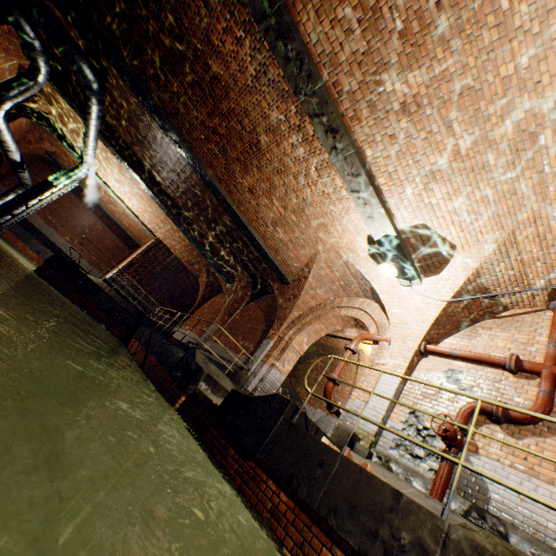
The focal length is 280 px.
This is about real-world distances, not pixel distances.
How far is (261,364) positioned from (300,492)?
6.26 meters

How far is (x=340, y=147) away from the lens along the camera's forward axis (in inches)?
211

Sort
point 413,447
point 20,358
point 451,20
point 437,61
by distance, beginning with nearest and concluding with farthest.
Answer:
point 451,20 → point 437,61 → point 413,447 → point 20,358

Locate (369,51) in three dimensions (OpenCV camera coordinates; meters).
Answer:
(1.41, -3.49, 4.29)

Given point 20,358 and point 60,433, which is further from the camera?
point 20,358

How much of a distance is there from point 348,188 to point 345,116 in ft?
4.55

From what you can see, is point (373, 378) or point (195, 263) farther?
point (195, 263)

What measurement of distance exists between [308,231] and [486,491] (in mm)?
6737

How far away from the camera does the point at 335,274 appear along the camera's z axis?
9.30 metres

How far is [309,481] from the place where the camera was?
11.5ft

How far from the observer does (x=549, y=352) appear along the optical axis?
4922mm

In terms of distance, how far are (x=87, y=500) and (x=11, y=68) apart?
1715 centimetres

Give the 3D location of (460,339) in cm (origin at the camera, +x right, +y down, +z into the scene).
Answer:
(410, 138, 627)

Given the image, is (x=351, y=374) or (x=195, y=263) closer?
(x=351, y=374)

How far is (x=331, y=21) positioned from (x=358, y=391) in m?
7.30

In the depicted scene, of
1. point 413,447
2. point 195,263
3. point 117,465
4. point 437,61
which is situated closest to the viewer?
point 437,61

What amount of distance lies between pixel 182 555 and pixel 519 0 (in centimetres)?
819

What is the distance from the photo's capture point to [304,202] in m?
7.76

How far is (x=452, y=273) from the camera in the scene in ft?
20.0

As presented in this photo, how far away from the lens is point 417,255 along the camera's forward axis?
6.33 metres

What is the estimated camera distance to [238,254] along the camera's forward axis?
1280 centimetres

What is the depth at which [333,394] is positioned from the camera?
1335cm

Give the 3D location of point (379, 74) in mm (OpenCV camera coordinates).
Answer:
(1610, -3240, 4422)
